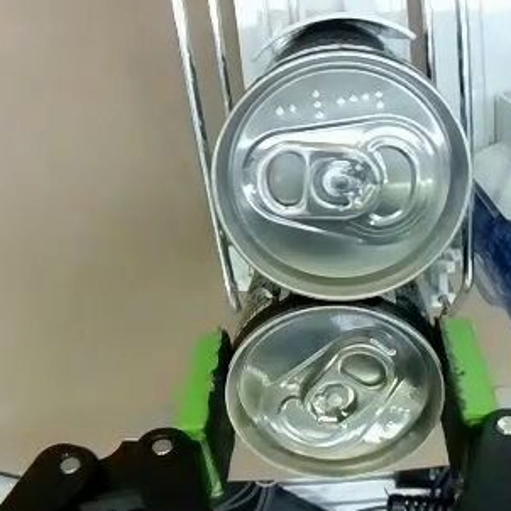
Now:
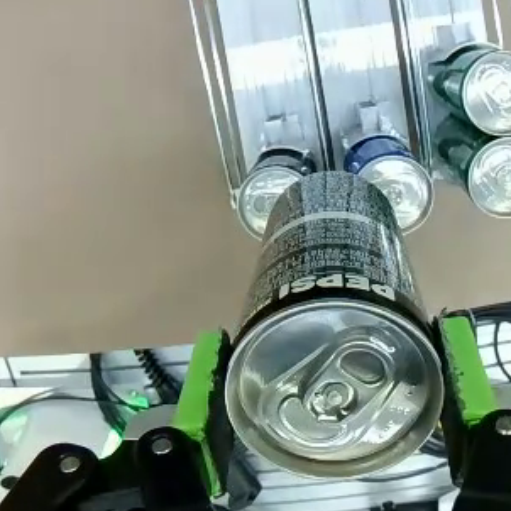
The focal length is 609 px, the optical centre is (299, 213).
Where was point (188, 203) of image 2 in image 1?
[147, 267]
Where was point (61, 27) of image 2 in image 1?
out of view
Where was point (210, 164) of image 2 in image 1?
[191, 197]
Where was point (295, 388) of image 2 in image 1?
moved
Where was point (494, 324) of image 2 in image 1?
out of view
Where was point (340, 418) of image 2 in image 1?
moved
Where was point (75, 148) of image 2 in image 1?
out of view
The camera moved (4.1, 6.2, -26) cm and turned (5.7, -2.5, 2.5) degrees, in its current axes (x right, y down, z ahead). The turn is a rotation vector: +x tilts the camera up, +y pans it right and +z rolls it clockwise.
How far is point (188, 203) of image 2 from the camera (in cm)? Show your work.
In image 1: (147, 267)
Lens distortion: small
Without the rotation = (147, 267) rotated by (-5.7, 2.5, -2.5) degrees = (177, 334)
Disparity in y = 334 - 203 = 131 px
Pixels from centre = 334 - 213 = 121 px
Depth = (focal length * move down - pixels from centre * move ahead) / disparity = (609 * 6.2 - 121 * (-26)) / 131 = (3775.8 - (-3146)) / 131 = 6921.8 / 131 = 52.8 cm
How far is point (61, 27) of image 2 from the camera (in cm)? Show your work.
In image 1: out of view, so can't triangulate
Depth by eye ~ 48.9 cm
